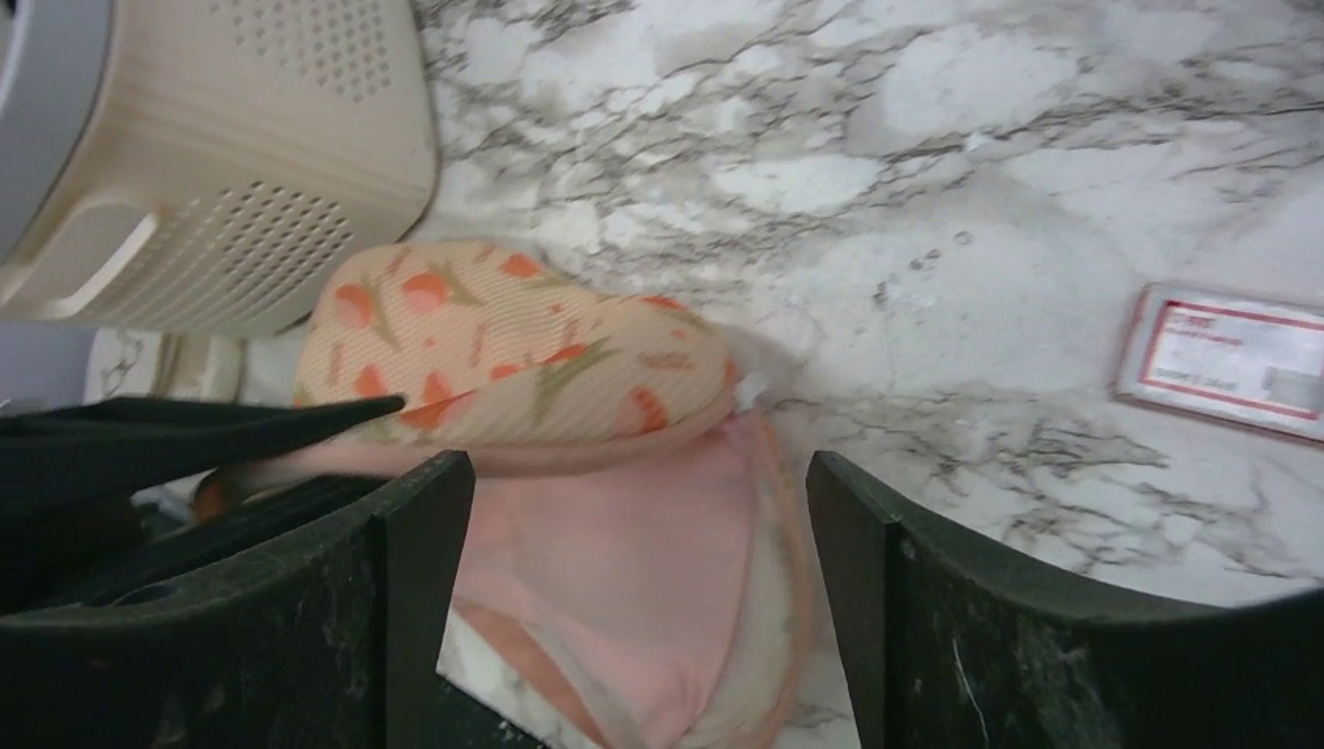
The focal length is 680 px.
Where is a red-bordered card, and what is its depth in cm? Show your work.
Pixel: (1226, 358)
Endpoints: (1218, 418), (1246, 298)
Size in pixels = √((1246 - 1218)² + (418 - 298)²) = 123 px
True size ≈ 3.6 cm
Distance from the camera = focal length × true size / size in pixels = 680 × 3.6 / 123 = 19.9 cm
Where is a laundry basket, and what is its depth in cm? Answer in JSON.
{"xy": [234, 142], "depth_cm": 31.1}
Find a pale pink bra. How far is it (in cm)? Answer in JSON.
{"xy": [626, 578], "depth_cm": 29.2}
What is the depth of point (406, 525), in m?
0.11
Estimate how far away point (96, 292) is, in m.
0.35
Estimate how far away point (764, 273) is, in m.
0.29
